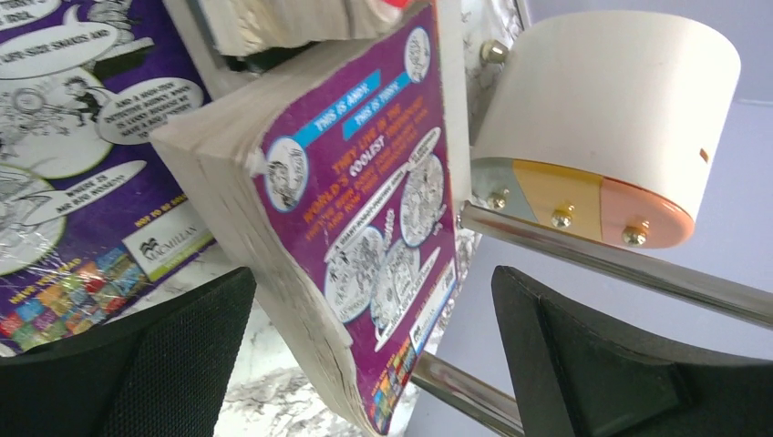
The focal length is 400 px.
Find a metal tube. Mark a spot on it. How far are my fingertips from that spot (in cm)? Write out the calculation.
Where the fingertips would meet: at (370, 272), depth ~ 14.9 cm
Metal tube: at (447, 382), depth ~ 26.7 cm
Ahead = object depth - fingertip depth = 26.7 - 14.9 = 11.8 cm
Right of the fingertips ~ 4.6 cm
Down from the fingertips ~ 9.0 cm
Distance = sqrt(ahead**2 + right**2 + down**2) = sqrt(11.8**2 + 4.6**2 + 9.0**2) = 15.5 cm
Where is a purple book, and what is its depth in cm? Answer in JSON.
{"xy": [103, 229], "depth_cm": 17.6}
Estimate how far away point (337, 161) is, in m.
0.14
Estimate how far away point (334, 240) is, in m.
0.15
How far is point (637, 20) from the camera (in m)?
0.36
